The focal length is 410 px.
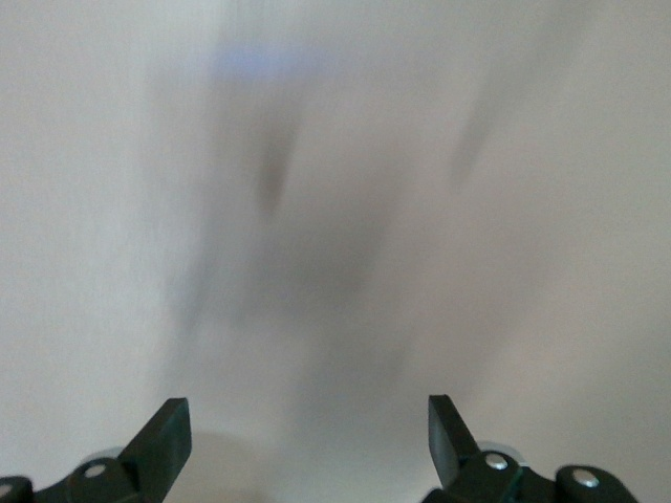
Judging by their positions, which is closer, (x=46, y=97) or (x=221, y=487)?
(x=46, y=97)

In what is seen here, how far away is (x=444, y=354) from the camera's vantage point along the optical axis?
263mm

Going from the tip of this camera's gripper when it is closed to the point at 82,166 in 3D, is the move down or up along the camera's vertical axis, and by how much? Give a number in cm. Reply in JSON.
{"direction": "up", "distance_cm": 9.8}

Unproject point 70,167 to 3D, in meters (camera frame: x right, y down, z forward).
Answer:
(-0.117, -0.038, 0.175)

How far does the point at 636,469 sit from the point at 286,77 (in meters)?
0.433

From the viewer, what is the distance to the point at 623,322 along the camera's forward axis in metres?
0.274

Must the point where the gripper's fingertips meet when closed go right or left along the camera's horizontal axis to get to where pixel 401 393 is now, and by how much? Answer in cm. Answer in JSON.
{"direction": "right", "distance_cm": 5.4}

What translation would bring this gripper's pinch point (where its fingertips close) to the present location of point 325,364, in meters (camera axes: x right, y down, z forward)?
(0.003, 0.010, 0.089)

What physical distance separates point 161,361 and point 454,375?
0.610 feet

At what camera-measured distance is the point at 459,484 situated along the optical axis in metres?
0.093

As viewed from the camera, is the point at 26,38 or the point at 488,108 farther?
the point at 488,108

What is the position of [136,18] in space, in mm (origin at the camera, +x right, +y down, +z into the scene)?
(-77, -90, 154)

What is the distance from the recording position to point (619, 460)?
0.346 metres

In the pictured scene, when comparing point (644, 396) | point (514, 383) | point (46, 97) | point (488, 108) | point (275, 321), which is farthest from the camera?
point (644, 396)

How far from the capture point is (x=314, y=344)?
24.4cm

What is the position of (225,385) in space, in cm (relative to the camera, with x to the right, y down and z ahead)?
(-6.9, 8.2, 25.0)

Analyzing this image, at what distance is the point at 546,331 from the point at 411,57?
0.197 metres

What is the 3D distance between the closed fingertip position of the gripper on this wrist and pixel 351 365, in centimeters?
9.6

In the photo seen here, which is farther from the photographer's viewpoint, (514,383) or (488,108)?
(514,383)

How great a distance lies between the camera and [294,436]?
287mm

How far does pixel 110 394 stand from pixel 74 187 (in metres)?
0.130

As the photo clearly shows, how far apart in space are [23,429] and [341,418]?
19.5 centimetres

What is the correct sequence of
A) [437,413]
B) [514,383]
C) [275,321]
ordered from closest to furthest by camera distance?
[437,413] → [275,321] → [514,383]

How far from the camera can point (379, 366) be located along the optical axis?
0.260 meters

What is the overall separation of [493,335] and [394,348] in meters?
0.065

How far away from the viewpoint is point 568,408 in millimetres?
309

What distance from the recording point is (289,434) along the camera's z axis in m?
0.285
